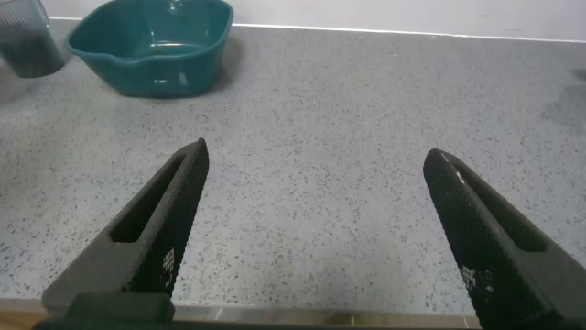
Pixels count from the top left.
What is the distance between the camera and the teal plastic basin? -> From the look of it, the teal plastic basin is 53 cm from the camera.
